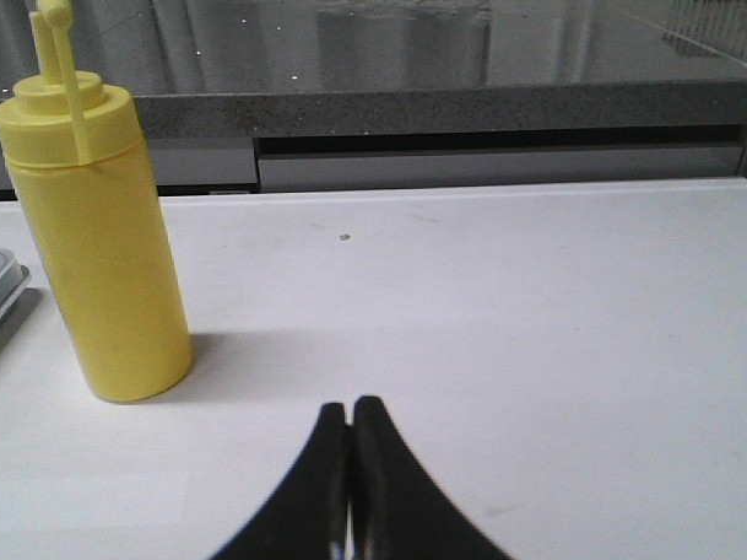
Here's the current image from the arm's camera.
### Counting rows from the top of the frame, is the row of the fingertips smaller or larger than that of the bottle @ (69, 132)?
The row number is larger for the fingertips.

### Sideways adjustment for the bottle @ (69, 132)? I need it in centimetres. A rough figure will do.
Looks like 12 centimetres to the left.

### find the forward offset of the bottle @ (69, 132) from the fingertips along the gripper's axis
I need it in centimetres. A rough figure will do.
The bottle @ (69, 132): 17 centimetres.

